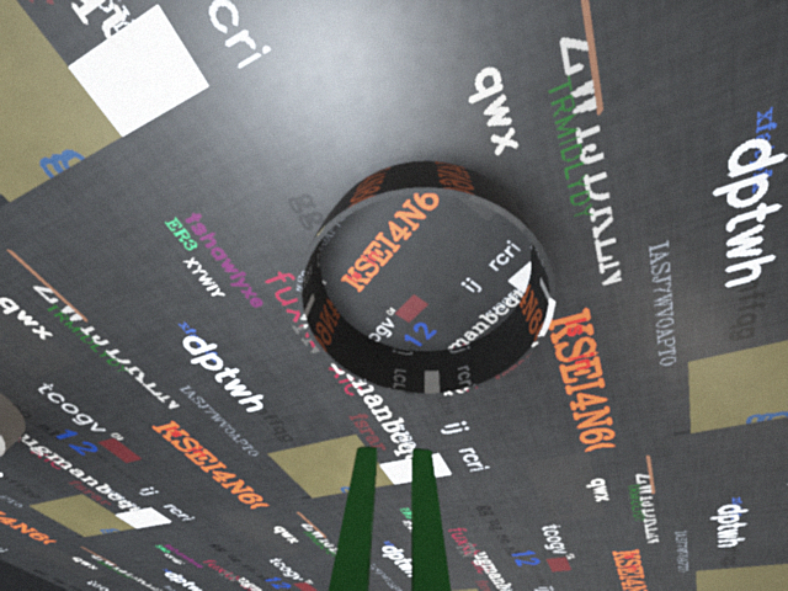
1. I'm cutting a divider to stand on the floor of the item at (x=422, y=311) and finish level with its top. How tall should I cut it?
2.8 centimetres
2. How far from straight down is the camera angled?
35°
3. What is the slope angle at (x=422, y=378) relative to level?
89°
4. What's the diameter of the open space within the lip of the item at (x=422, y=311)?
9.8 centimetres
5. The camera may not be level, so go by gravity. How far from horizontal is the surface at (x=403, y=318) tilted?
0°
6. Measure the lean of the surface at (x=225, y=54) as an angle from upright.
90°
